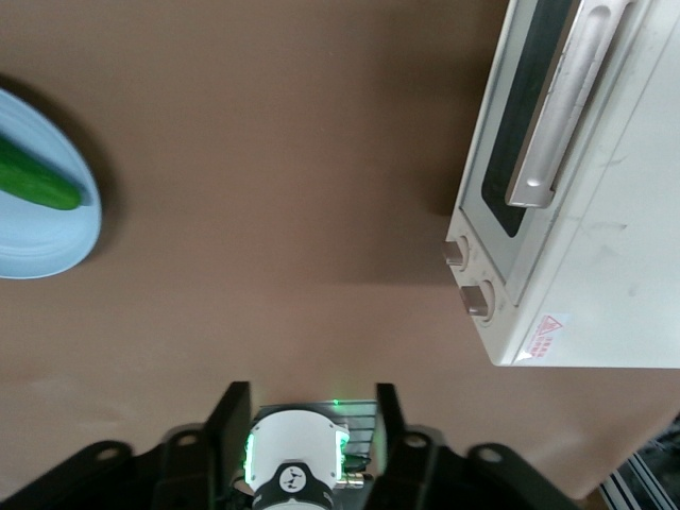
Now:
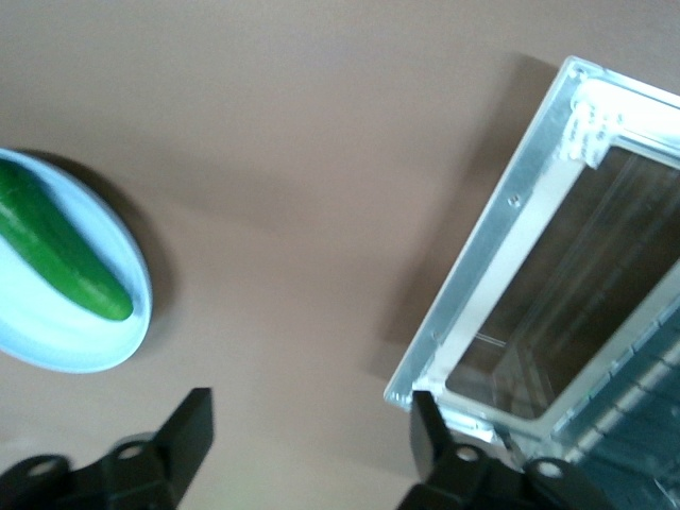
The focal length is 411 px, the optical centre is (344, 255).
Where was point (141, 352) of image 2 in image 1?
[107, 245]
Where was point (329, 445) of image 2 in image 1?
[295, 279]
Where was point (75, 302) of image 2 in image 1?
[27, 199]
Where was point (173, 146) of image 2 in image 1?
[55, 24]
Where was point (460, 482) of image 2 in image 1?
on the gripper
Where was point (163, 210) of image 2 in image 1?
[72, 94]
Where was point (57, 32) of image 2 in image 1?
out of view
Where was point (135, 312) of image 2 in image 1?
[84, 201]
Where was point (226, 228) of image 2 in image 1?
[132, 94]
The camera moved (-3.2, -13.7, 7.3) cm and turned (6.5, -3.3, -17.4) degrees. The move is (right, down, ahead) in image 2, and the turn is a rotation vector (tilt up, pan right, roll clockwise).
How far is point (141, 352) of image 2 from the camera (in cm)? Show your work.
Match in image 1: (107, 245)
Lens distortion: small
Corrected for the turn = (107, 245) rotated by (-6.5, 3.3, 17.4) degrees = (145, 226)
Disparity in y = 226 - 352 = -126 px
Pixels from centre = 226 - 255 = -29 px
Depth = (focal length * move down - pixels from centre * move ahead) / disparity = (411 * (-13.7) - (-29) * 7.3) / (-126) = (-5630.7 - (-211.7)) / (-126) = -5419 / (-126) = 43.0 cm
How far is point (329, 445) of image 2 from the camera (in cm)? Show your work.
Match in image 1: (295, 279)
Lens distortion: small
Corrected for the turn = (295, 279) rotated by (-6.5, 3.3, 17.4) degrees = (306, 313)
Disparity in y = 313 - 445 = -132 px
Pixels from centre = 313 - 255 = 58 px
Depth = (focal length * move down - pixels from centre * move ahead) / disparity = (411 * (-13.7) - 58 * 7.3) / (-132) = (-5630.7 - 423.4) / (-132) = -6054.1 / (-132) = 45.9 cm
